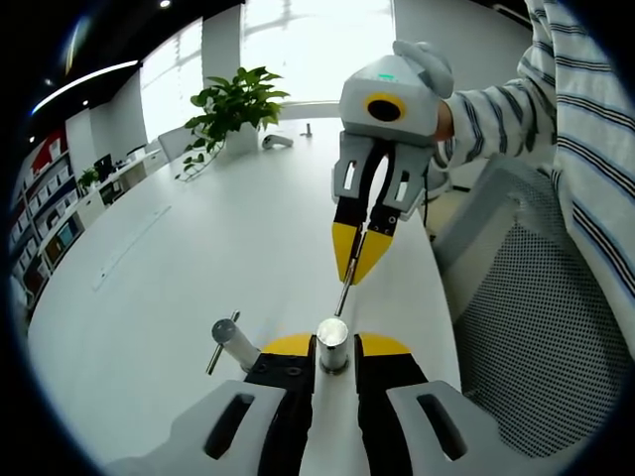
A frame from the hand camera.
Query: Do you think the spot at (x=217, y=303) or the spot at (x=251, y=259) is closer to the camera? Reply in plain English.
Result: The spot at (x=217, y=303) is in front.
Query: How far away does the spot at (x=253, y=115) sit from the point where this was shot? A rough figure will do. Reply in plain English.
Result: 24 inches.
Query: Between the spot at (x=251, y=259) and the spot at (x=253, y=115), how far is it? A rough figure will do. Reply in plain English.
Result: My estimate is 24 inches.
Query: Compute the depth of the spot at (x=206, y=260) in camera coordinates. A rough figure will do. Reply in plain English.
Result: Approximately 10 inches.
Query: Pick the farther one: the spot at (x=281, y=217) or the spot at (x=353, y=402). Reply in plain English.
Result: Farther: the spot at (x=281, y=217)
